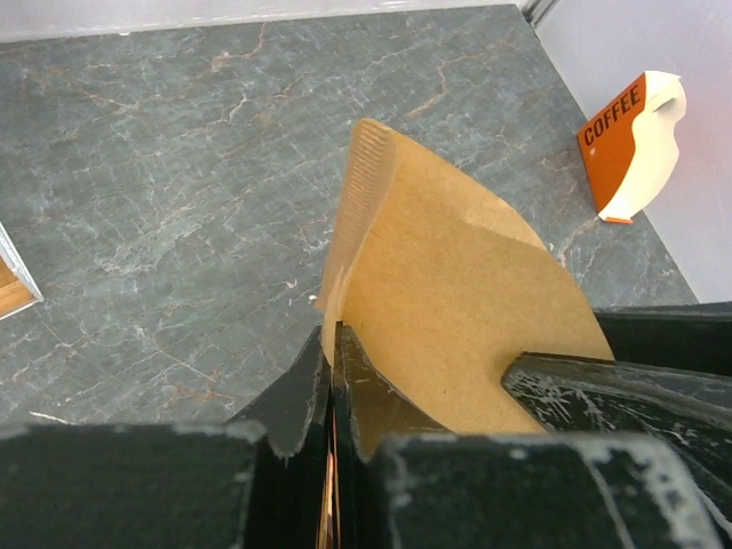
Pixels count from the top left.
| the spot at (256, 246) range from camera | 0.488 m |
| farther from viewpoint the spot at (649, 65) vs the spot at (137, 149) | The spot at (649, 65) |
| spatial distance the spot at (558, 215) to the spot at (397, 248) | 0.559 m |
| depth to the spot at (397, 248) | 0.142 m |
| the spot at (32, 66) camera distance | 0.476 m |
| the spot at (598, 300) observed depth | 0.614 m |
